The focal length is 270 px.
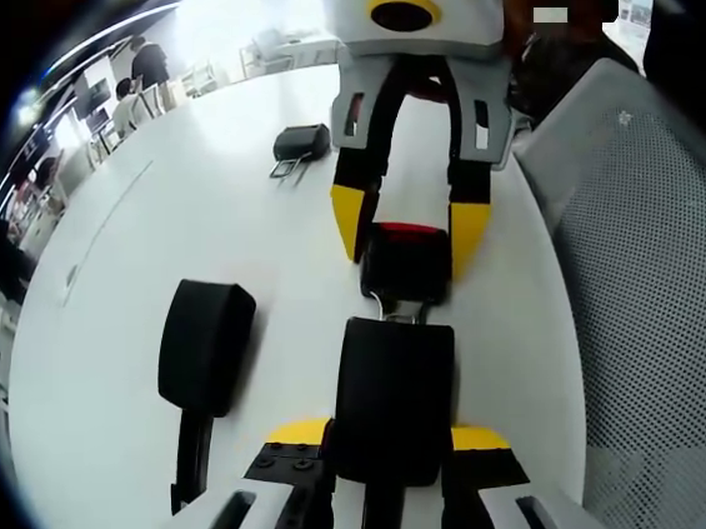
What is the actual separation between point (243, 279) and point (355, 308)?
79 millimetres

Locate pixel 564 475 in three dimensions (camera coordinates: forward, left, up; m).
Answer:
(0.076, -0.117, -0.117)

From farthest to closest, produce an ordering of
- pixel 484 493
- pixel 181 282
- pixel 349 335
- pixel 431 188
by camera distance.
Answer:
1. pixel 431 188
2. pixel 181 282
3. pixel 349 335
4. pixel 484 493

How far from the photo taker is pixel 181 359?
0.110 meters

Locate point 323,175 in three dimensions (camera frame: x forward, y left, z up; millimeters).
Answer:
(225, 28, 79)

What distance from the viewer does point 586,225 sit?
15.7cm

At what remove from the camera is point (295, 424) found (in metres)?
0.089

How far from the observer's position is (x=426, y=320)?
0.142 meters

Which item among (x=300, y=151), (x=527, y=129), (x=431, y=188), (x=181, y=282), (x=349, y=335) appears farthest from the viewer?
(x=527, y=129)

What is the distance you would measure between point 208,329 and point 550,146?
1.074 ft

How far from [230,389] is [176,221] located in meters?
0.176

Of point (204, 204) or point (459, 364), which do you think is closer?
point (459, 364)

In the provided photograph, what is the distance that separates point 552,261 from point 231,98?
0.615 metres

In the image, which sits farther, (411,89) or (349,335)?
(411,89)

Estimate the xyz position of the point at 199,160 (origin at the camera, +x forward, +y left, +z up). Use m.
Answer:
(0.280, 0.198, 0.137)

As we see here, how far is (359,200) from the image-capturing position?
14.8cm

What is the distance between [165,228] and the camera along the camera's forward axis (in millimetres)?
211

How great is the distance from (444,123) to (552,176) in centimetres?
14.9

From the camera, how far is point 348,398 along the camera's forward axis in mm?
92

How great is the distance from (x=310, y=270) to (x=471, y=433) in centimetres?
12.9

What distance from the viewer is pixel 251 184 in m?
0.229

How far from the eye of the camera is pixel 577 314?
150 millimetres
